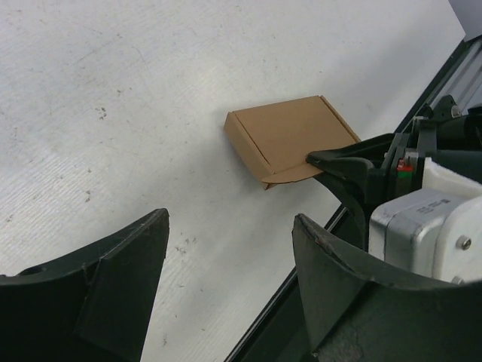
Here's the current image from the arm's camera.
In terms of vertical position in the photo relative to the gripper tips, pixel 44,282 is further down.
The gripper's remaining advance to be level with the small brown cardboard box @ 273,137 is 14.6 centimeters.
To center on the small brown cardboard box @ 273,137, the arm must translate right.
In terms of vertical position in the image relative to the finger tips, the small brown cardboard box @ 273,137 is further up.
